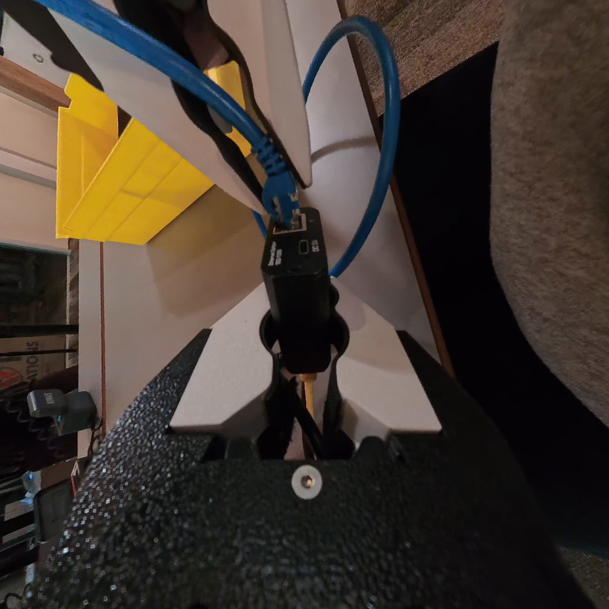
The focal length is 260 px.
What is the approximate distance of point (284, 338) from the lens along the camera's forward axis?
0.094 m

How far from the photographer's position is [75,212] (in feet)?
0.967

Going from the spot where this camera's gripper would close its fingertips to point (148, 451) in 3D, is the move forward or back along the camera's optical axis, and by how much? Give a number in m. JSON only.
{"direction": "back", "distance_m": 0.094}

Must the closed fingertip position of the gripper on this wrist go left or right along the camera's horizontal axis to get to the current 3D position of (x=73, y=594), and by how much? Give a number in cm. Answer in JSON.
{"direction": "left", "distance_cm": 3.4}

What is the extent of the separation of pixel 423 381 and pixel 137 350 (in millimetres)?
457

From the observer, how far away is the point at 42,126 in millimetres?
3542

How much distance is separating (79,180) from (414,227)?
1.518 feet

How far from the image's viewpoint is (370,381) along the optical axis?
75 mm

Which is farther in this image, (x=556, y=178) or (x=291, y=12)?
(x=291, y=12)

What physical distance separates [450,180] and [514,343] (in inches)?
4.89

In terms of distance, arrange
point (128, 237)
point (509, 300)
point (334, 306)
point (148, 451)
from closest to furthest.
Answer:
1. point (148, 451)
2. point (334, 306)
3. point (509, 300)
4. point (128, 237)

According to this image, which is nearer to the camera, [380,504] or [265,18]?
[380,504]

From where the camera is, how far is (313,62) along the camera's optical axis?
0.180 meters

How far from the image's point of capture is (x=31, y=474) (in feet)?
9.222

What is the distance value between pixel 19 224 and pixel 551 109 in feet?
15.402

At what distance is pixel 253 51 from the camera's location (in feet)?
0.240

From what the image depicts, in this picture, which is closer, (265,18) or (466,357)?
(265,18)

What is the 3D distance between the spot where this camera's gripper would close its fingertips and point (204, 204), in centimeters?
23.7

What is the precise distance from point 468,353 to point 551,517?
0.122 metres

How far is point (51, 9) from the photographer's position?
0.248ft

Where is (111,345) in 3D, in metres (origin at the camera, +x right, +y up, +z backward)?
(-0.363, -0.077, -0.481)

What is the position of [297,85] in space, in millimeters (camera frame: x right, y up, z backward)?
(-2, 69, -81)

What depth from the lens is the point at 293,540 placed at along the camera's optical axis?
42 millimetres

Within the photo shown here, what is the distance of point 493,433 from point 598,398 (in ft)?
0.420

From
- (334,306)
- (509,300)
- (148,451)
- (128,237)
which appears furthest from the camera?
(128,237)

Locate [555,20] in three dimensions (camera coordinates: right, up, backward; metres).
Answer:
(0.115, 0.130, -0.117)

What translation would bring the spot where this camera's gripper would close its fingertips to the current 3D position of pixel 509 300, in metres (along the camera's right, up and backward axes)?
(0.128, -0.013, -0.009)
